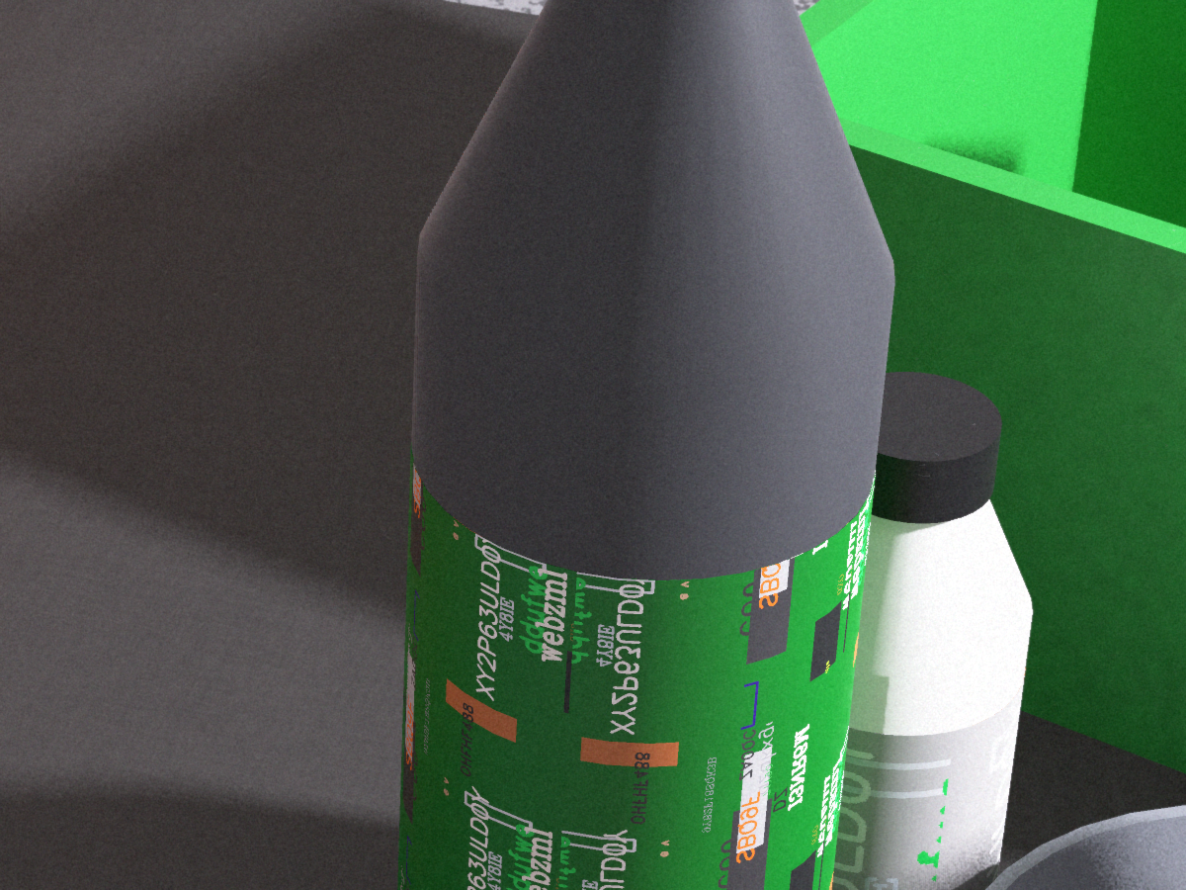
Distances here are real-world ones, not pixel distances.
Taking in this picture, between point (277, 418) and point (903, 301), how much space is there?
0.182 meters

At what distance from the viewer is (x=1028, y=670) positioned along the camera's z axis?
0.837 m

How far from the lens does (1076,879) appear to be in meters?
0.732

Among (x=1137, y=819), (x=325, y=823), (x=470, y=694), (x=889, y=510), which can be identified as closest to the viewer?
(x=470, y=694)

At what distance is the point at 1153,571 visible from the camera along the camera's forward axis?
31.80 inches

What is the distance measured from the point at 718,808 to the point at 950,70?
12.37 inches

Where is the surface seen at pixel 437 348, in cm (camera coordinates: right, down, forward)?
(-2.4, -1.5, 61.3)

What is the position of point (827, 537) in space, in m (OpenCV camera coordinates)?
(0.037, 0.015, 0.623)

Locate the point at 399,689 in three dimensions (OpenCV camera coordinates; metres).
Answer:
(-0.041, 0.052, 0.838)

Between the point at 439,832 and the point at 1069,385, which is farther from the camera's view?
the point at 1069,385

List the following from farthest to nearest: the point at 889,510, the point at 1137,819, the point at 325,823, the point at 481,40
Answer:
the point at 481,40
the point at 325,823
the point at 1137,819
the point at 889,510

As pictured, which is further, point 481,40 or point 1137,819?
point 481,40

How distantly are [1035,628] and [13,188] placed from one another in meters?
0.322

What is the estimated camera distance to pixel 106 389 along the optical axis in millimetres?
934

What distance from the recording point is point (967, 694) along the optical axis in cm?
70.3

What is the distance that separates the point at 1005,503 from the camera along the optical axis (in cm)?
82.0

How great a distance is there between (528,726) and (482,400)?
0.058 meters

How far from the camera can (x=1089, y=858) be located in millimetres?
732

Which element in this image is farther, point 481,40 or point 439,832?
point 481,40

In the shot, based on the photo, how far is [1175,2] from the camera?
3.174ft

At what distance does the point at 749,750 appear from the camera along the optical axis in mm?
635

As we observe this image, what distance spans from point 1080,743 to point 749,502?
0.246 meters

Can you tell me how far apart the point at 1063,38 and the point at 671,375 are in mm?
400
